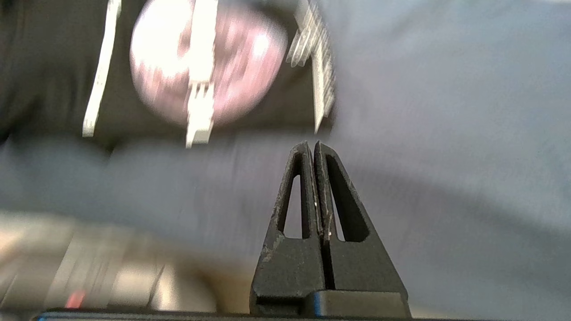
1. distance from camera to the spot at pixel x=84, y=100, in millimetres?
289 mm
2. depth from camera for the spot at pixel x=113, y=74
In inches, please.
11.8 in
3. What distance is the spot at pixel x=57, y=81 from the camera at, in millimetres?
296 mm
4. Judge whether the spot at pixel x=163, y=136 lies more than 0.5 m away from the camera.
no
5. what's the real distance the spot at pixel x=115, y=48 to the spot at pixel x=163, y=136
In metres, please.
0.119 m
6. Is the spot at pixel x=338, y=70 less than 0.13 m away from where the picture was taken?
no
